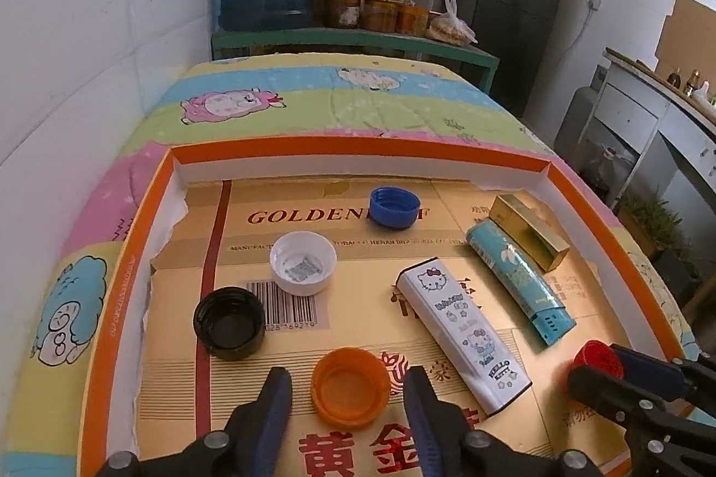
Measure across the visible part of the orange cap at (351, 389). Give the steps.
True size ≈ 3.2 cm
Edge pixels: (351, 347), (351, 431)
Apparent size = 431 − 347 = 84 px
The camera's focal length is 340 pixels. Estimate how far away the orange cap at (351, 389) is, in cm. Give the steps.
Distance from the camera = focal length × true size ÷ apparent size = 340 × 3.2 ÷ 84 = 13.0 cm
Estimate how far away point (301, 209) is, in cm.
19.8
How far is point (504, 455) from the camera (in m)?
0.069
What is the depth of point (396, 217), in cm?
18.7
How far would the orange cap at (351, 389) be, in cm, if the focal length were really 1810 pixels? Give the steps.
Distance from the camera = focal length × true size ÷ apparent size = 1810 × 3.2 ÷ 84 = 69.0 cm
